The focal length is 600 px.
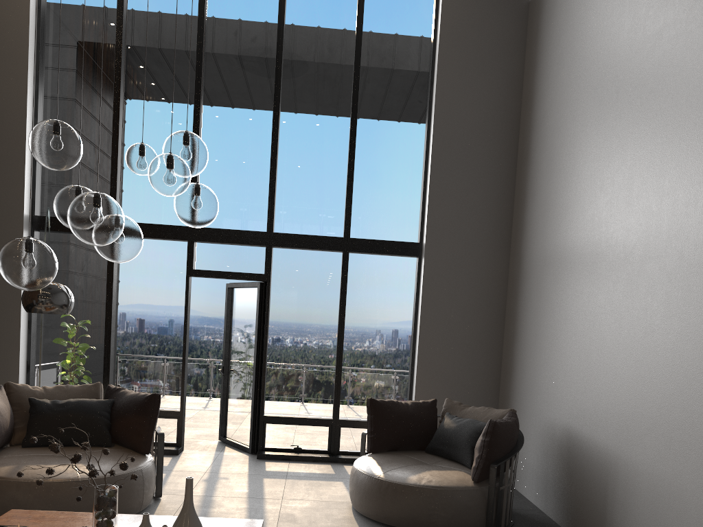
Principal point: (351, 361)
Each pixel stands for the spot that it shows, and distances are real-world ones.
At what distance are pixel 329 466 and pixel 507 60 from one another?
483cm

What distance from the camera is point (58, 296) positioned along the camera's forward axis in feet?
13.0

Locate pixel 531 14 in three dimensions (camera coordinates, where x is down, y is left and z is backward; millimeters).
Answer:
(-3712, -1922, -6433)

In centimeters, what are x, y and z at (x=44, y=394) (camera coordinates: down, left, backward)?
(28, 260, -510)

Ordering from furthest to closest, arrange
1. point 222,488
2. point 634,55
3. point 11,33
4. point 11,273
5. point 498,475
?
point 11,33 > point 222,488 > point 498,475 > point 634,55 > point 11,273

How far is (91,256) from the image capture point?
21.9 ft

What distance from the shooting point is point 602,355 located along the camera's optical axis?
14.4ft

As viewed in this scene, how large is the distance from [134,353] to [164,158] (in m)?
4.51

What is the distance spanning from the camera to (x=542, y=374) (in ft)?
18.2

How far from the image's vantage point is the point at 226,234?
663 centimetres

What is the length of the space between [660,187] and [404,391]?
3.75 m

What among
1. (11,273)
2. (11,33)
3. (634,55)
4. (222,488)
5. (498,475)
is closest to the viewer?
(11,273)

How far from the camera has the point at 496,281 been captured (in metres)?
6.68

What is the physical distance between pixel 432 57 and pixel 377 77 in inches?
24.7

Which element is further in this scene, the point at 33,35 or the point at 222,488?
the point at 33,35

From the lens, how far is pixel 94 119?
6.58m

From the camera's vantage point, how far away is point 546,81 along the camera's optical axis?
19.2 ft

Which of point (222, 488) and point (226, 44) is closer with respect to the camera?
point (222, 488)

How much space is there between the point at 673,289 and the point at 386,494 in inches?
96.0

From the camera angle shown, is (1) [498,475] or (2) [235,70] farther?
(2) [235,70]

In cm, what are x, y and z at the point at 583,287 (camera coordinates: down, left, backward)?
(-58, -184, -478)

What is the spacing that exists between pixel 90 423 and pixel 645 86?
481 cm

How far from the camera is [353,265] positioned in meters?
6.84
